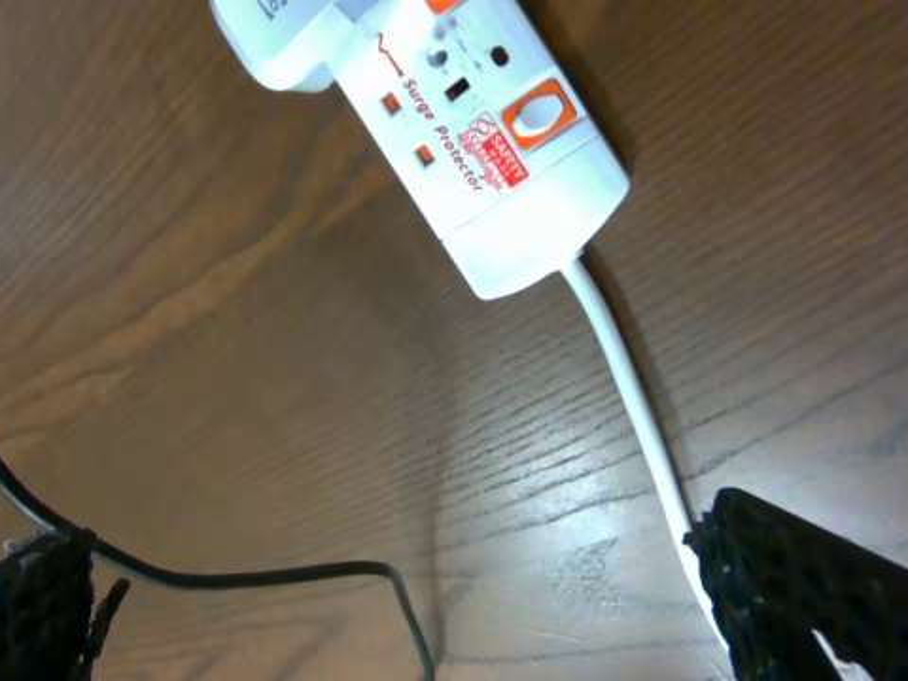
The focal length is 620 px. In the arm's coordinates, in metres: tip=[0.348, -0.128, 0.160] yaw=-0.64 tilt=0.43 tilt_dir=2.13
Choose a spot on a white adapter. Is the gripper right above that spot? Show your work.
White adapter: pixel (447, 74)
Going straight down, the gripper lands at: (541, 319)
Gap right in the picture ≈ -0.035 m
Gap up in the picture ≈ 0.090 m
Picture right, in the arm's axes = (cos(yaw), sin(yaw)) = (cos(-0.64), sin(-0.64)) = (0.802, -0.597)
Picture up, in the arm's axes = (-sin(yaw), cos(yaw)) = (0.597, 0.802)
Move = gap right × picture right + gap up × picture up = -0.035 × (0.802, -0.597) + 0.090 × (0.597, 0.802) = (0.026, 0.093) m
Goal = tip + move = (0.348, -0.128) + (0.026, 0.093) = (0.374, -0.035) m
Distance to move = √(0.026² + 0.093²) = 0.097 m
Lined up (within 0.02 m)? 0.097 ≥ 0.02, so no
